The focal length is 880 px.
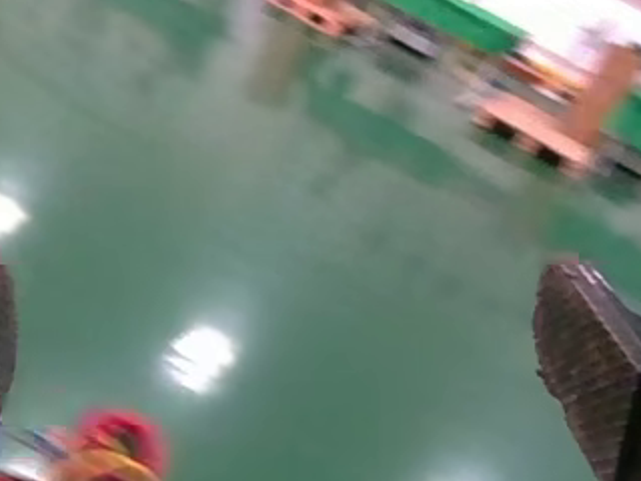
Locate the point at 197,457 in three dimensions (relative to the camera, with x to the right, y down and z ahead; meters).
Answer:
(-0.302, 0.525, 2.090)

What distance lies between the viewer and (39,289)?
2.284 m

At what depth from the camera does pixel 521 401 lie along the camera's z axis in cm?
321.3

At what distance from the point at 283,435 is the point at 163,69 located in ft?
7.867

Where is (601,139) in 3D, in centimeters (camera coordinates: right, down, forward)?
(207.9, -75.9, 684.6)

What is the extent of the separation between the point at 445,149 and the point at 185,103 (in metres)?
2.136

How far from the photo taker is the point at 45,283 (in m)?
2.320

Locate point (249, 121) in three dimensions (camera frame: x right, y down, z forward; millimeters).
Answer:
(-354, -572, 4194)

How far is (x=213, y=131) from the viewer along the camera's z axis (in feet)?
12.540

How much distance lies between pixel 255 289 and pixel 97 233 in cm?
56.1

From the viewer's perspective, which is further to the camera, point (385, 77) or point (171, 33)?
point (385, 77)

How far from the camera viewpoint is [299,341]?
9.082ft

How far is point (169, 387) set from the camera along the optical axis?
2245 mm

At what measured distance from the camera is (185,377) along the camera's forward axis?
2.308 meters

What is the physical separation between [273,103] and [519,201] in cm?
169.7

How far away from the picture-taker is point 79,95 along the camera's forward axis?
3447 mm

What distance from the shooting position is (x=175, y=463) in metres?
2.036

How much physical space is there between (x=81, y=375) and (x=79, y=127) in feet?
4.552

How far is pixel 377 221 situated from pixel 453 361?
93.2cm
